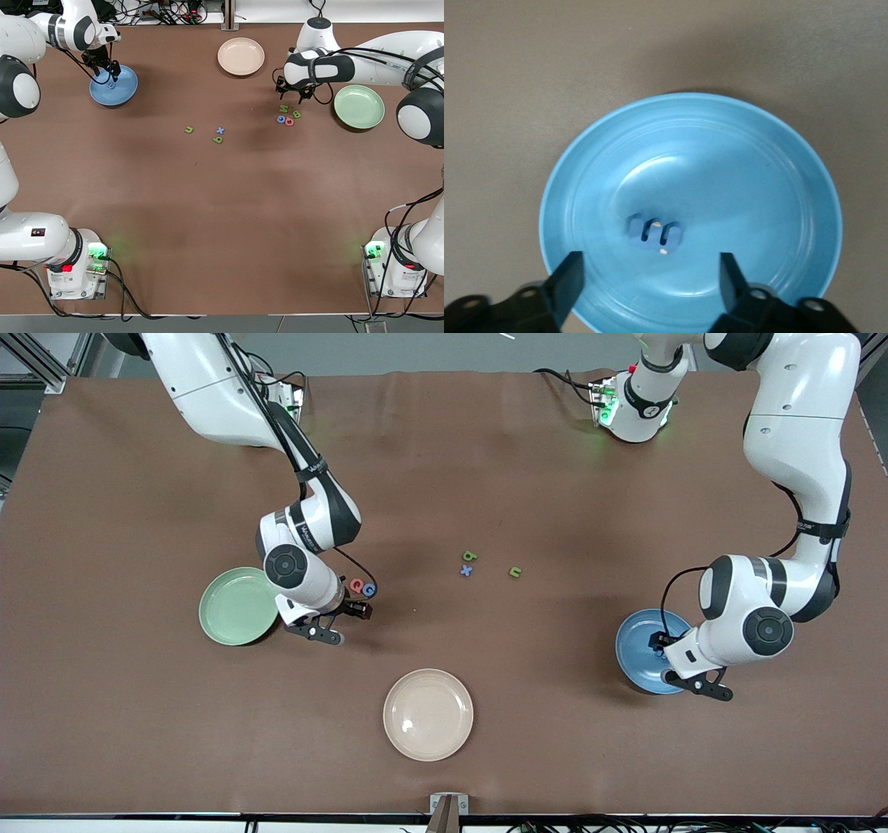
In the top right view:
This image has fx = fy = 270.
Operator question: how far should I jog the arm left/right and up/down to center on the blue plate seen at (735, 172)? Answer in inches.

right by 2.2; up by 2.3

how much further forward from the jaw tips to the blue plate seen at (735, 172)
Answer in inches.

1.0

